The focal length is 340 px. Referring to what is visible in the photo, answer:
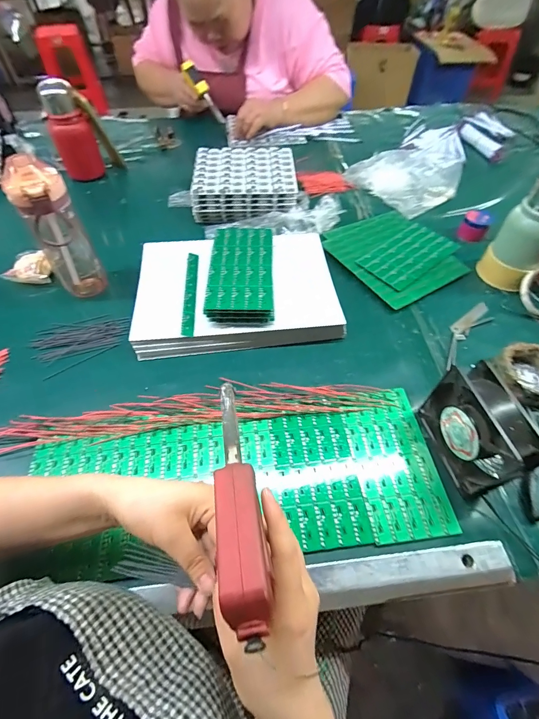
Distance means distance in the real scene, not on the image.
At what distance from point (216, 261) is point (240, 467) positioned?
399 millimetres

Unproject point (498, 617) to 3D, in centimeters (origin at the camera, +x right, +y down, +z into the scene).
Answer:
(47.4, 53.4, 70.5)

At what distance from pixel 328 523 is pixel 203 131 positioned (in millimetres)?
981

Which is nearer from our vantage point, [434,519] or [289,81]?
[434,519]

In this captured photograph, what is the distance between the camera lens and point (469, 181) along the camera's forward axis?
848 millimetres

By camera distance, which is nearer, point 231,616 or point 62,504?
point 231,616

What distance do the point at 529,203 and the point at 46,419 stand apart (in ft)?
2.553

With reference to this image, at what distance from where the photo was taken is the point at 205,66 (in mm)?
990

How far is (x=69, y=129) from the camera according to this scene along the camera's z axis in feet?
2.373

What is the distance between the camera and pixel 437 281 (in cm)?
61.4

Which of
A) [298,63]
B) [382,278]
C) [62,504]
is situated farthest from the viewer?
[298,63]

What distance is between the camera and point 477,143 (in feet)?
2.931

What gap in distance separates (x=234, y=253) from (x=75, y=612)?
481 mm

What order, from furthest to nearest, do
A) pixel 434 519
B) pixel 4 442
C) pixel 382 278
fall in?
1. pixel 382 278
2. pixel 4 442
3. pixel 434 519

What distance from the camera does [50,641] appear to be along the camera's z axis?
0.223m

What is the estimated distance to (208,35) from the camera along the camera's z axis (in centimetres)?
83.8

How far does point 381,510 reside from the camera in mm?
399

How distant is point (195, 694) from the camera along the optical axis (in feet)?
0.760

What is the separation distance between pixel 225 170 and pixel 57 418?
0.575 meters

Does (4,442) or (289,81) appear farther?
(289,81)

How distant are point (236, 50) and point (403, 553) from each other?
1214 millimetres

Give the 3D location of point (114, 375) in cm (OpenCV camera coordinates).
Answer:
(-23.1, 2.4, 50.4)

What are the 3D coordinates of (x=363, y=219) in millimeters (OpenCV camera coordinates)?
(200, -296, 722)
